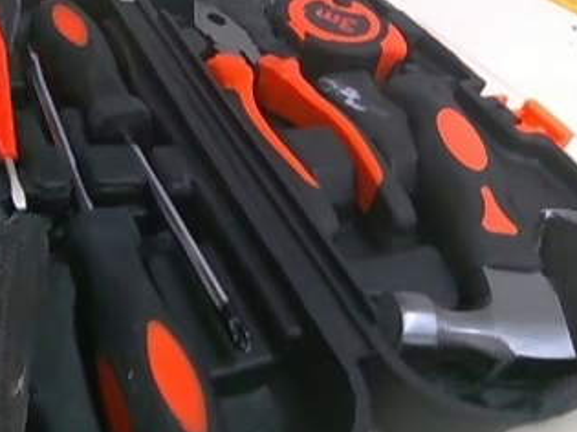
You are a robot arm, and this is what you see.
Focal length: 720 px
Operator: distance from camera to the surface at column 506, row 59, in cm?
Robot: Approx. 43.2 cm
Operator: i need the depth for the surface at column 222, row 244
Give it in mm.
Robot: Approx. 220 mm
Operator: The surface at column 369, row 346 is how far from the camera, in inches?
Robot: Approx. 7.7 in
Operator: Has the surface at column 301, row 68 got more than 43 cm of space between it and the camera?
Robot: No
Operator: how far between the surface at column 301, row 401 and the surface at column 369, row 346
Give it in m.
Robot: Approx. 0.023 m
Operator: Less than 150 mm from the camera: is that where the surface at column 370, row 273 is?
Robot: No
